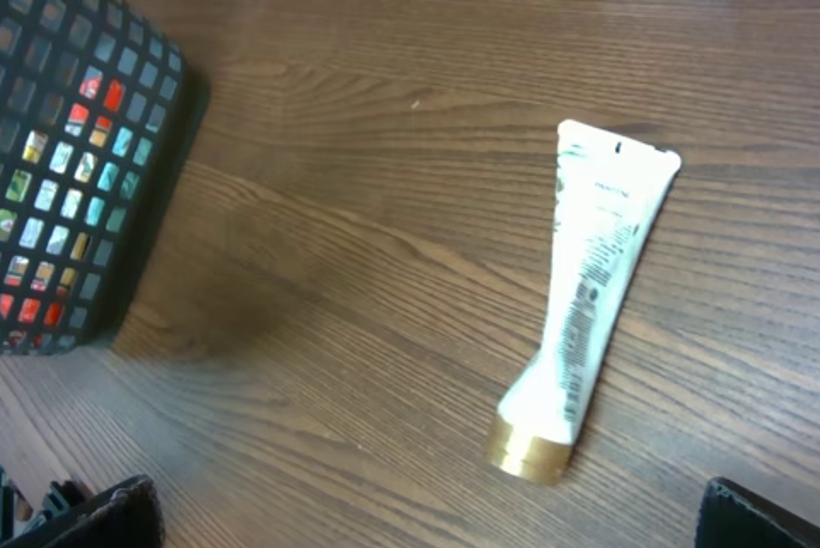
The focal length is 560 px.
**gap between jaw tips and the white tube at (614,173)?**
10.5 in

